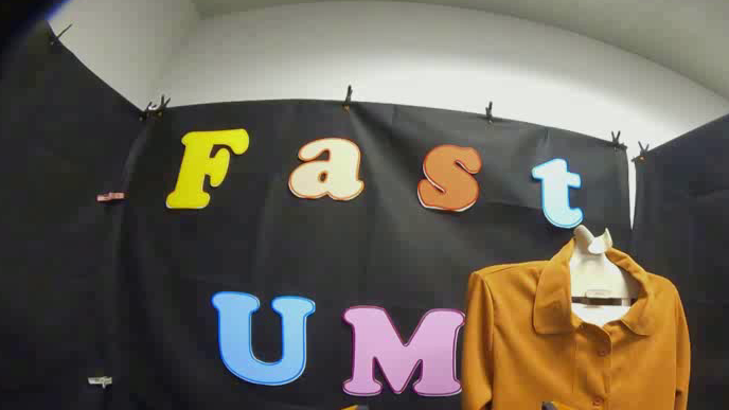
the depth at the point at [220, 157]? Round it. ~111 cm
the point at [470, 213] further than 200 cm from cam no
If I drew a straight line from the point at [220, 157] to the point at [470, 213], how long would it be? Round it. ~86 cm
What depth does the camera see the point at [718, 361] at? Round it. ~45 cm
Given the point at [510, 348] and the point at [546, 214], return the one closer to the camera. the point at [510, 348]
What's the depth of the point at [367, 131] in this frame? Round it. ~118 cm
